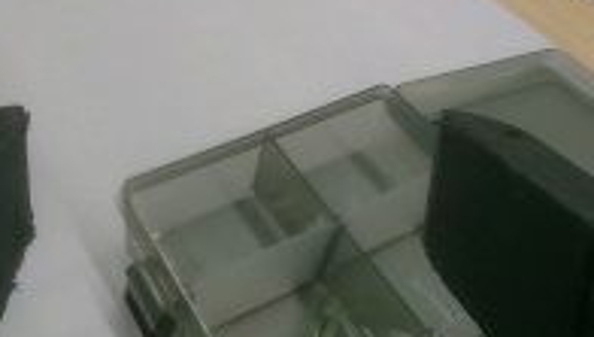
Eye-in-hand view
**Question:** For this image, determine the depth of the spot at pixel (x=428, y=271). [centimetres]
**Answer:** 29.0 cm

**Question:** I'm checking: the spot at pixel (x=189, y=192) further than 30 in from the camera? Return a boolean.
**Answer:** False

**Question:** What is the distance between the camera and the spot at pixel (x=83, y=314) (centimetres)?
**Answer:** 24.6 cm

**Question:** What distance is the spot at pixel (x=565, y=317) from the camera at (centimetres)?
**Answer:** 7.9 cm

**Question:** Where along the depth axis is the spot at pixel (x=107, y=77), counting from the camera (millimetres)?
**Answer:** 329 mm

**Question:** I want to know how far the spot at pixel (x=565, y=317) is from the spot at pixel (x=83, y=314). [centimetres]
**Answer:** 20.3 cm

